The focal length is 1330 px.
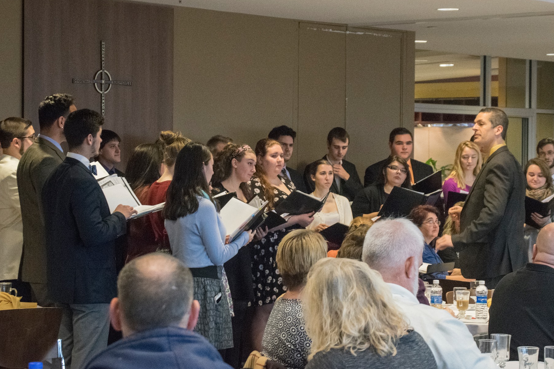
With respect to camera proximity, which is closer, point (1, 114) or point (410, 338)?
point (410, 338)

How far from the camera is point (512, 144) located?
2073cm

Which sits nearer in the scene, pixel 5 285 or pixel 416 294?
pixel 416 294

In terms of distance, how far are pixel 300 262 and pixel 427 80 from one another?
12438 mm

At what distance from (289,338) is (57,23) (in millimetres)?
6335

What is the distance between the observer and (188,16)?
12476mm

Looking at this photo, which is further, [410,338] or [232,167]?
[232,167]

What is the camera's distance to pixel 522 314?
5.70 metres

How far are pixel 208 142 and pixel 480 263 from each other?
3.19 metres

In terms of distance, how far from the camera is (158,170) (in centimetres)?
917

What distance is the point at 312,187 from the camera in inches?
503

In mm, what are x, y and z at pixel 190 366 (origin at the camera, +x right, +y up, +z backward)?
(-189, -395, -2885)

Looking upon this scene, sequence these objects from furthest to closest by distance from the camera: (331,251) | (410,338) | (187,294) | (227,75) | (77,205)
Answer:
1. (227,75)
2. (331,251)
3. (77,205)
4. (410,338)
5. (187,294)

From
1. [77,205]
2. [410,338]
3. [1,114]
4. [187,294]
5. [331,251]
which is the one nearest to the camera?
[187,294]

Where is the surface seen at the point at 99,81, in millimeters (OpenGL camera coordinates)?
(-1556, 904, -11659)

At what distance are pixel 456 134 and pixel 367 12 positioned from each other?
7.18m

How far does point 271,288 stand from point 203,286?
65.9 inches

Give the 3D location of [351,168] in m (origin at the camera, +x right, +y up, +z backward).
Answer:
(0.76, 0.17, -13.59)

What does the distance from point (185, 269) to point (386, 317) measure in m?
0.86

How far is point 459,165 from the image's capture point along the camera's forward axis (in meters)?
12.9

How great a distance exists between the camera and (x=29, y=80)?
36.2 feet

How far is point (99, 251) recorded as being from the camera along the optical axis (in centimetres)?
717

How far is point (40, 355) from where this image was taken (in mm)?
6857
